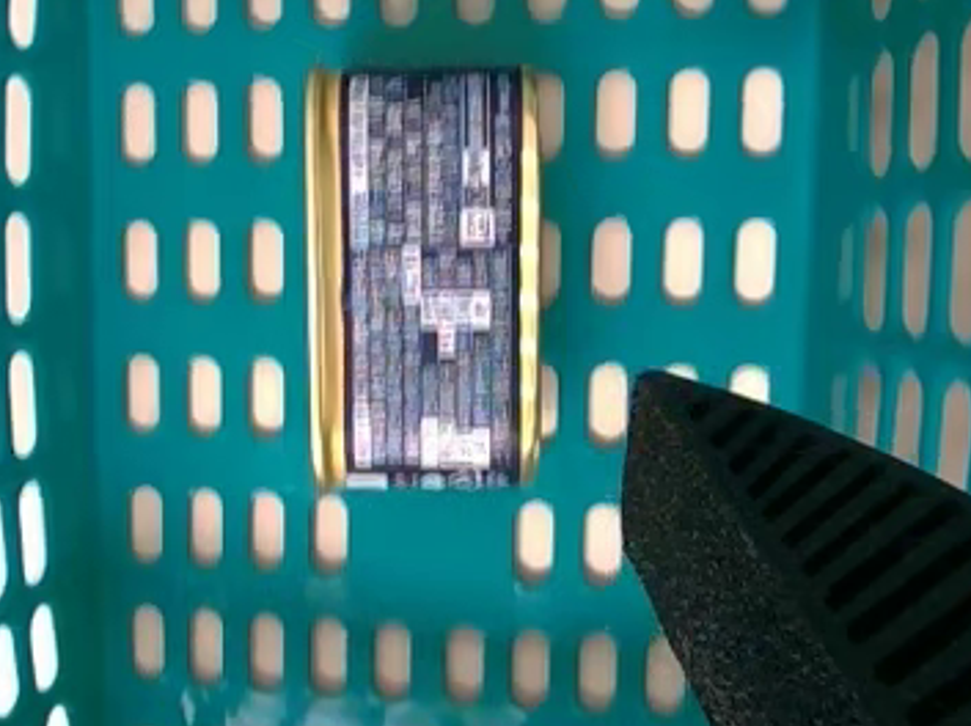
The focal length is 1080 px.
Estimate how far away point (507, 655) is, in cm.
29.9
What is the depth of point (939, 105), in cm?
21.7
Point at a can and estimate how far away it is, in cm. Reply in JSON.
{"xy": [424, 204], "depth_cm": 23.6}
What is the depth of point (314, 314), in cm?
24.2
